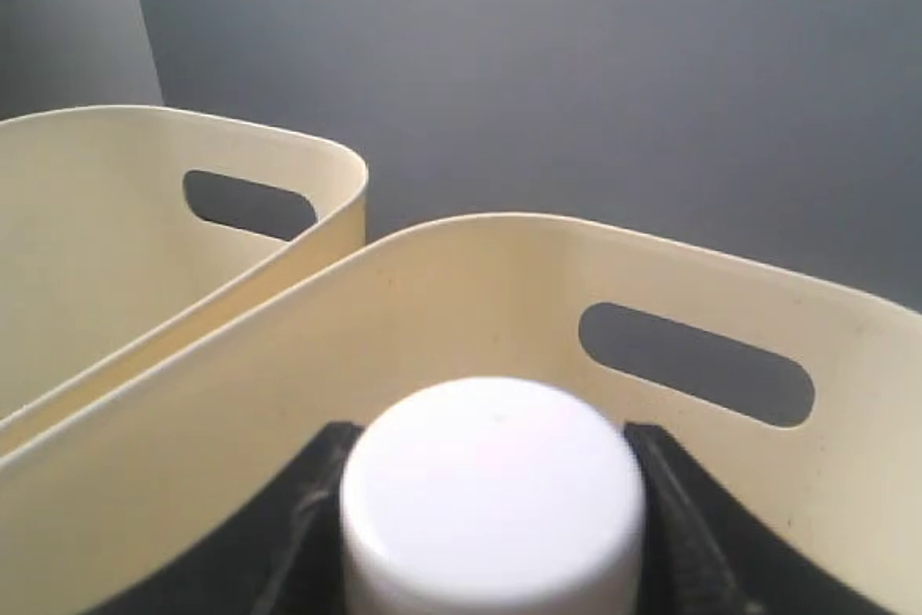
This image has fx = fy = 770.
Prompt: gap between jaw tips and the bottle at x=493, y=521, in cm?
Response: The gap is 3.0 cm.

